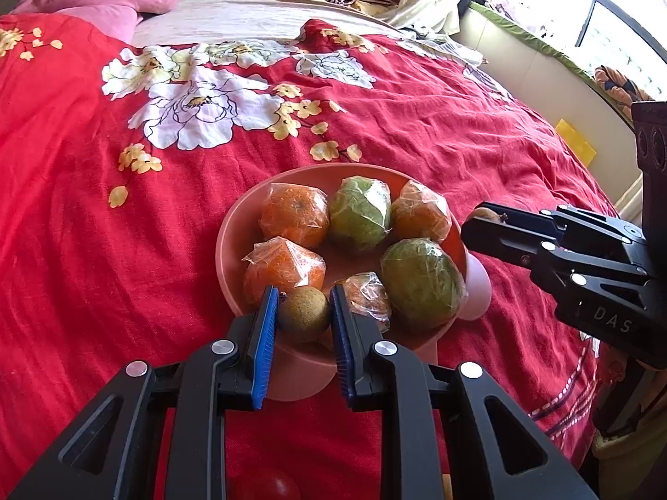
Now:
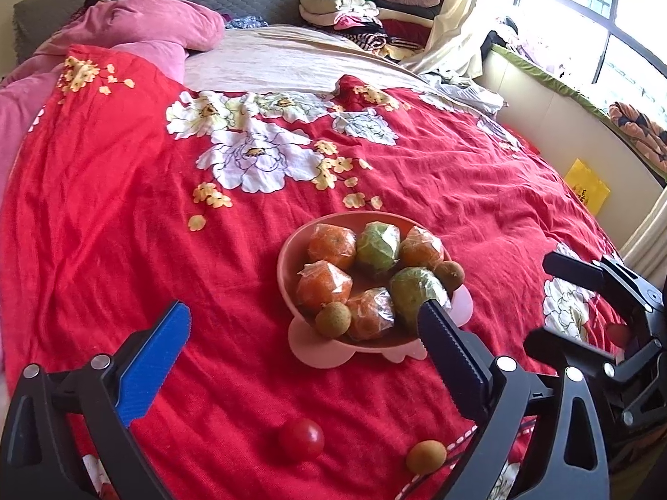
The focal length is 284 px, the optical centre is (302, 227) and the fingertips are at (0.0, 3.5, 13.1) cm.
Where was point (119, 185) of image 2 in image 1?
[41, 162]
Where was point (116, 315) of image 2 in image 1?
[34, 329]
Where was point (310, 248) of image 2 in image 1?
[262, 219]
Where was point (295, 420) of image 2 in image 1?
[255, 470]
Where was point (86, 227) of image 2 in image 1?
[2, 220]
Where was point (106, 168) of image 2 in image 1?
[24, 144]
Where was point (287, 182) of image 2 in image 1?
[236, 133]
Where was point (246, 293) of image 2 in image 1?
[176, 291]
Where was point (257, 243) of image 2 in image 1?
[192, 216]
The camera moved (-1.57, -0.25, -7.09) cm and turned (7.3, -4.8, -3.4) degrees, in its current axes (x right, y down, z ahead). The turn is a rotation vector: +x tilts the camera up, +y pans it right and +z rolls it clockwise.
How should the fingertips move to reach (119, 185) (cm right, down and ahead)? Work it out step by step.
Match in image 1: (41, 162)
Lens distortion: too large to triangulate
Estimated depth ≈ 26.6 cm
Right of the camera ≈ -20.3 cm
Down from the camera ≈ -4.7 cm
From the fingertips = (right, down, depth) - fingertips = (-20.3, -4.7, 26.6) - (0.0, 3.5, 13.1) = (-20.3, -8.2, 13.5) cm
Would the fingertips close on that exact spot? no
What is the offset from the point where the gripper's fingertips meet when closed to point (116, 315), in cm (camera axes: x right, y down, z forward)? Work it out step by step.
Match in image 1: (34, 329)
Lens distortion: too large to triangulate
Estimated depth ≈ 18.4 cm
Right of the camera ≈ -14.9 cm
Down from the camera ≈ 7.1 cm
From the fingertips = (right, down, depth) - fingertips = (-14.9, 7.1, 18.4) - (0.0, 3.5, 13.1) = (-14.9, 3.6, 5.3) cm
Would the fingertips close on that exact spot? no
